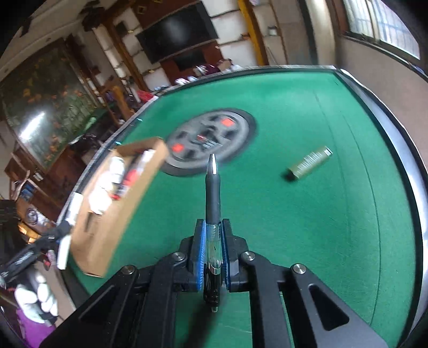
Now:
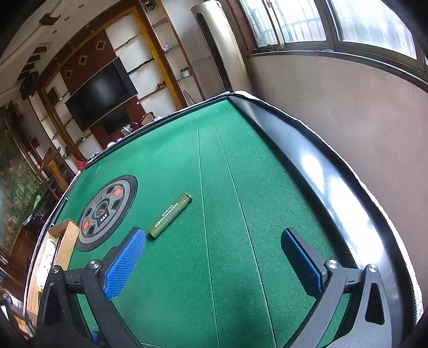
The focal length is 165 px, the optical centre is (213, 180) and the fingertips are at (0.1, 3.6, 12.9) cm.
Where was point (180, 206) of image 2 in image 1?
[321, 156]
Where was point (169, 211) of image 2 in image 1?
[311, 157]
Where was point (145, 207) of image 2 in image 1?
[274, 146]
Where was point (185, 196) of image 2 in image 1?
[325, 149]
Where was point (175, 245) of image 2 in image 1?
[328, 190]
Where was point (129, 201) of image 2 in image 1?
[250, 135]
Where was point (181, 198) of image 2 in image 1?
[322, 149]
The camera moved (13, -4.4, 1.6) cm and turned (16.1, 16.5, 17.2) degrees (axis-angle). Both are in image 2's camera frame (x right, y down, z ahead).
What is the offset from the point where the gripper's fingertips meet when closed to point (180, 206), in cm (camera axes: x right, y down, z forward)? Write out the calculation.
In image 1: (321, 156)
Lens distortion: too large to triangulate
Estimated depth ≈ 22.5 cm
Right of the camera = (x − centre x) × depth / focal length = (180 − 213) × 22.5 / 165 = -4.5 cm
Down from the camera = (y − centre y) × depth / focal length = (206 − 180) × 22.5 / 165 = 3.5 cm
Offset = (right, down, depth) − fingertips = (-4.5, 3.5, 22.5) − (0.1, 3.6, 12.9) = (-4.6, -0.1, 9.6) cm
Is that point where the fingertips would close? no
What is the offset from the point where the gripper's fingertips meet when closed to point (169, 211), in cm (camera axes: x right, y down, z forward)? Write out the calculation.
In image 1: (311, 157)
Lens distortion: too large to triangulate
Estimated depth ≈ 22.1 cm
Right of the camera ≈ -6.1 cm
Down from the camera ≈ 4.3 cm
Offset = (right, down, depth) − fingertips = (-6.1, 4.3, 22.1) − (0.1, 3.6, 12.9) = (-6.2, 0.7, 9.2) cm
Is that point where the fingertips would close? no
